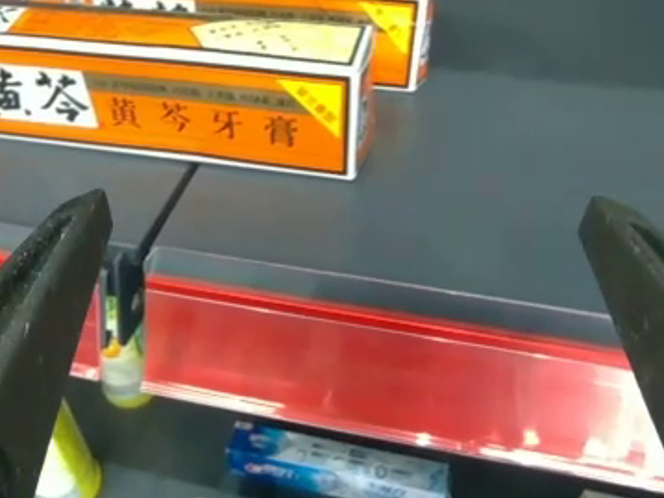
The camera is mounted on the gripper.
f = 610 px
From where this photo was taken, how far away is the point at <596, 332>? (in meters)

Estimated at 0.183 m.

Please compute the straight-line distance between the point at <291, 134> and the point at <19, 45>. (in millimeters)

Roughly 106 mm.

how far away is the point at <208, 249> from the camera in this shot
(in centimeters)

20.2 cm, roughly.

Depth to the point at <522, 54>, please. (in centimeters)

Its depth is about 31.3 cm.

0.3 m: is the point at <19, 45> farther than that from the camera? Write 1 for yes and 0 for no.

0

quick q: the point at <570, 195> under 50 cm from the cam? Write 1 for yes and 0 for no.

1

